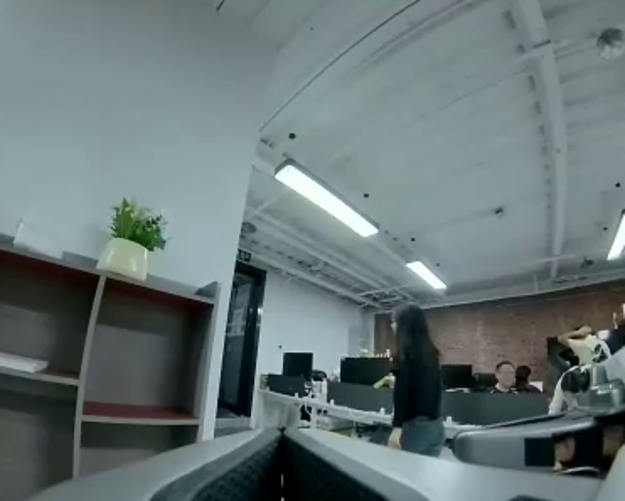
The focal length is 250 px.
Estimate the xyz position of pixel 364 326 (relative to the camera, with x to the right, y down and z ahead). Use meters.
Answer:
(1.074, 1.485, 4.924)

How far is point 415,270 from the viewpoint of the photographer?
11.026ft

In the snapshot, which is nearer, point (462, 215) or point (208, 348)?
point (208, 348)

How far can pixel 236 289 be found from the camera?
156.30 inches

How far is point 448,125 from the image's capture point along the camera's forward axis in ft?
5.998

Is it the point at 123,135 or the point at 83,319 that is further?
the point at 123,135

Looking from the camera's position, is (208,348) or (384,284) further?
(384,284)

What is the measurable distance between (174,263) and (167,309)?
126mm

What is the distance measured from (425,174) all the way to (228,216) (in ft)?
6.869

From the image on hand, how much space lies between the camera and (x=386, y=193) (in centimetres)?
259.8

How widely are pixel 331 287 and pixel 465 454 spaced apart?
4.303m

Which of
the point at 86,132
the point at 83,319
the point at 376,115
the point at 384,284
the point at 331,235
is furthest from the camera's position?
the point at 384,284

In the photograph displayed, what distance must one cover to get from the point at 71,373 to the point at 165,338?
0.759 ft

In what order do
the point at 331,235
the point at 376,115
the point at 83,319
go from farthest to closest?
the point at 331,235 → the point at 376,115 → the point at 83,319

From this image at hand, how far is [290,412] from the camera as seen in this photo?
126.80 inches

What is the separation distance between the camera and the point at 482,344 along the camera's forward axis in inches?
148.27

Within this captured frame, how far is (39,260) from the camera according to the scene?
0.309 meters

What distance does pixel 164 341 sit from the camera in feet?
1.692

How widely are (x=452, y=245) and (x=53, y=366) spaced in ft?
12.636

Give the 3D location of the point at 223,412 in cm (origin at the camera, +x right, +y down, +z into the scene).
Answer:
(-122.1, 223.8, 291.0)

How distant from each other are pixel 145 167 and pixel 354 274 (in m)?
3.613

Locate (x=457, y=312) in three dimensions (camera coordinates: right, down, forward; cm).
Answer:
(264.4, 101.9, 427.3)

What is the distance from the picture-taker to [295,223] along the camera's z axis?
3096 millimetres
